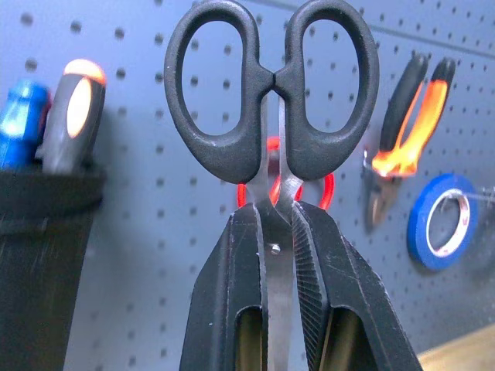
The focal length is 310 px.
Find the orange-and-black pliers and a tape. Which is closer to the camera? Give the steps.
Orange-and-black pliers: at (396, 160), depth ~ 26.8 cm
Tape: at (449, 185), depth ~ 34.6 cm
Compare the depths: 26.8 < 34.6
Closer: orange-and-black pliers
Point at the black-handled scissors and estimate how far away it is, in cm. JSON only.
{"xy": [244, 281], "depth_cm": 6.3}
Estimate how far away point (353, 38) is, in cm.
9.4
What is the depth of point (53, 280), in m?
0.129
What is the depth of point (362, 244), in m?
0.323
